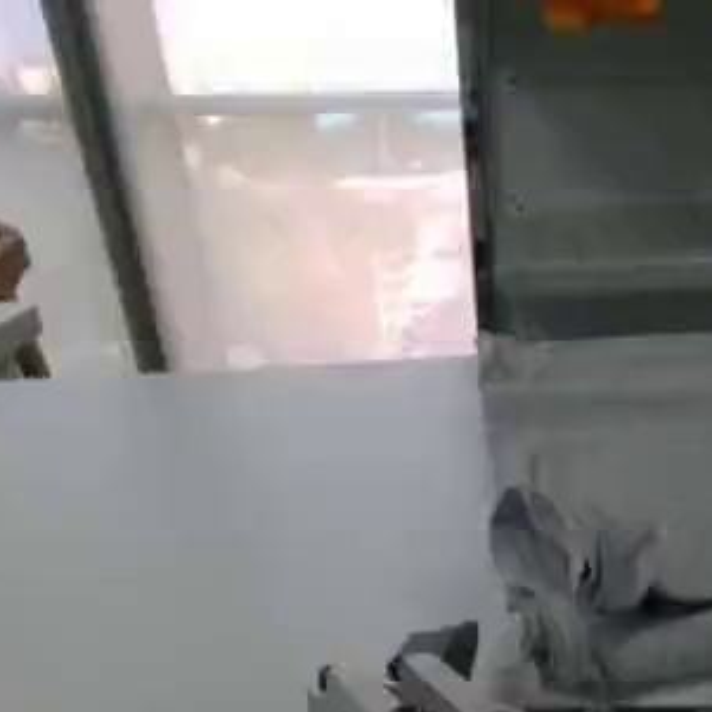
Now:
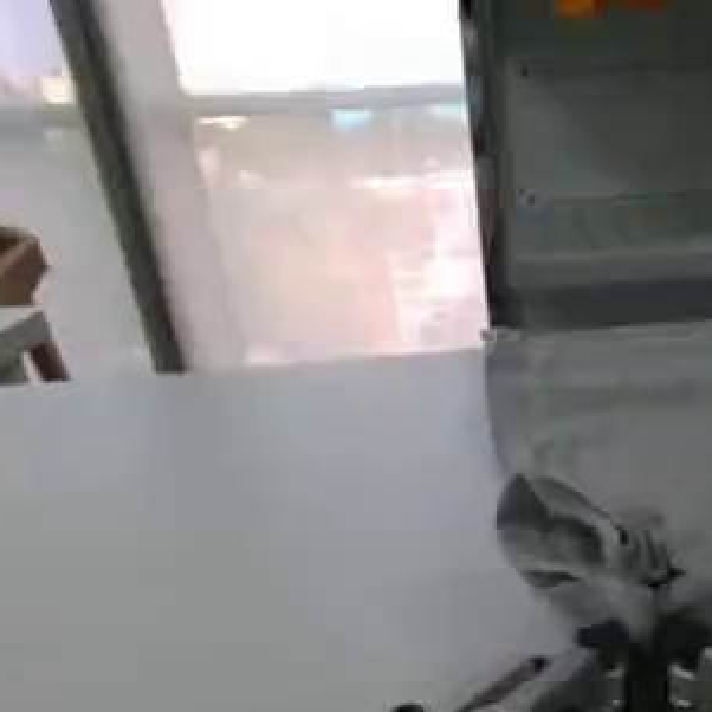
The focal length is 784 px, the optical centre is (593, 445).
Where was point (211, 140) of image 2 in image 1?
[197, 139]
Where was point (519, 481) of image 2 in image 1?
[512, 494]
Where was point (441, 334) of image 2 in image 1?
[425, 335]
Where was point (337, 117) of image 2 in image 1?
[324, 119]
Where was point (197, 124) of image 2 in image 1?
[184, 123]
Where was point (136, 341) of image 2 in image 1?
[117, 338]
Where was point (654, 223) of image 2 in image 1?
[639, 233]
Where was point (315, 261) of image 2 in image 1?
[300, 262]
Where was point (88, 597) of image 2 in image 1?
[85, 593]
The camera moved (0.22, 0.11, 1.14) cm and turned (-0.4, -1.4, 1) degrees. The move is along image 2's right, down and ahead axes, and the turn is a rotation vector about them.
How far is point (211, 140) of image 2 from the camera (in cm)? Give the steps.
Match in image 1: (197, 139)
Lens distortion: small
Without the rotation = (197, 139) rotated by (0.4, 1.4, -1) degrees = (214, 143)
Parallax in x = 214 - 211 = 3 px, too small to triangulate
Depth by eye: about 145.6 cm
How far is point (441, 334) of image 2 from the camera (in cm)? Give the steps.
Match in image 1: (425, 335)
Lens distortion: small
Without the rotation = (425, 335) rotated by (0.4, 1.4, -1) degrees = (443, 333)
Parallax in x = 443 - 441 = 2 px, too small to triangulate
Depth by eye: about 162.6 cm
